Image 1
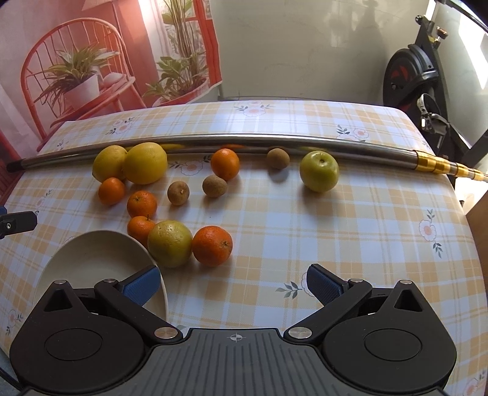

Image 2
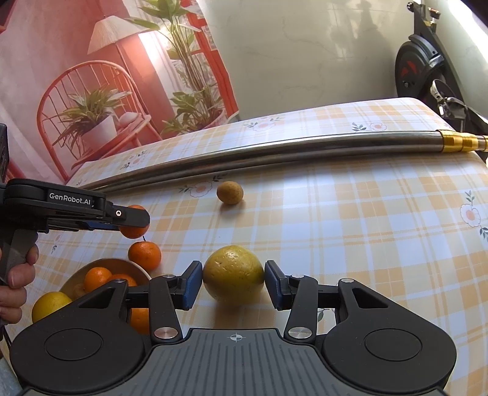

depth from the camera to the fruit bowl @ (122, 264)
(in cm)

21.1 centimeters.

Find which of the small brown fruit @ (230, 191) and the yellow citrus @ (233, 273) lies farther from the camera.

The small brown fruit.

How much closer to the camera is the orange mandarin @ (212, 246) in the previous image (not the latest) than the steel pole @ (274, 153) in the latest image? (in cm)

6.0 centimeters.

